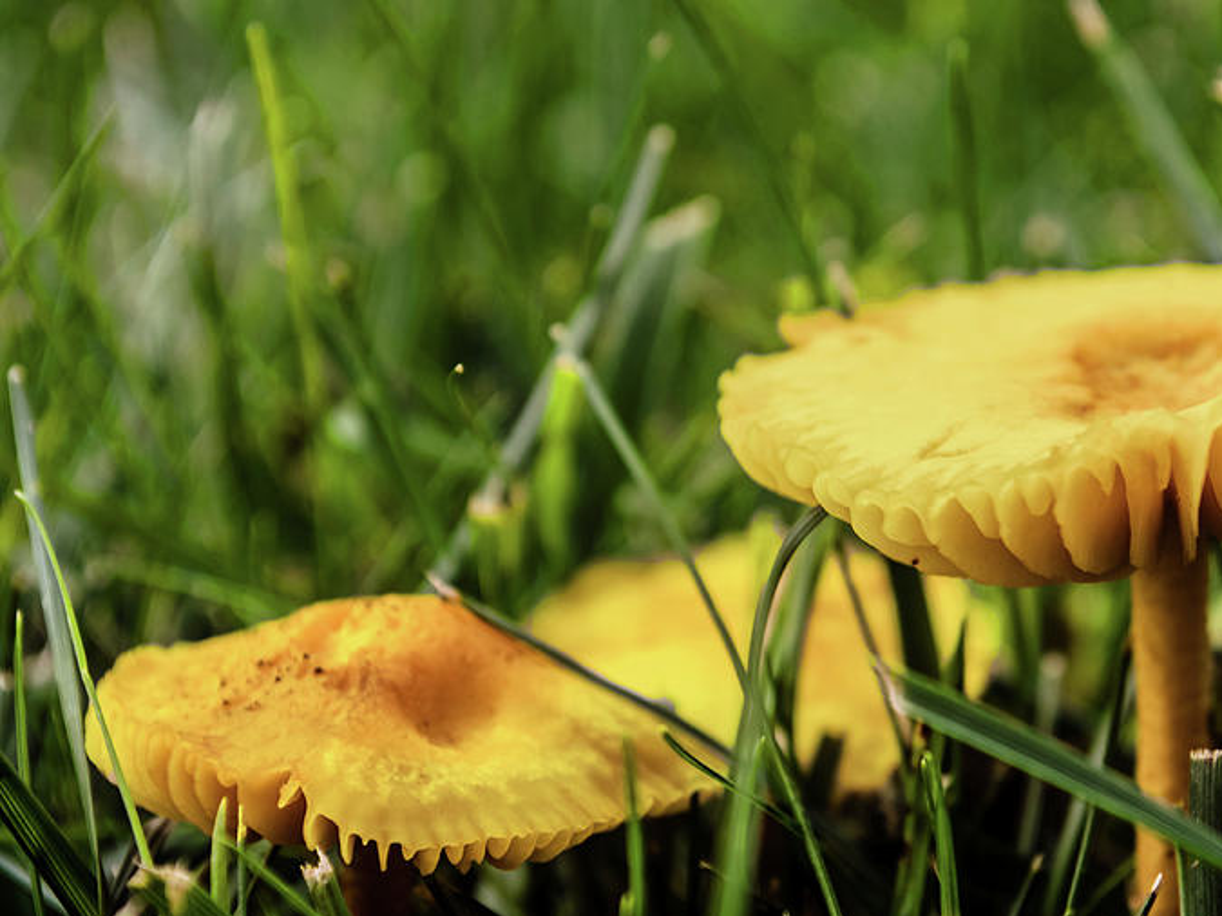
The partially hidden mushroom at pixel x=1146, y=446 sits 11.0 centimeters from the camera.
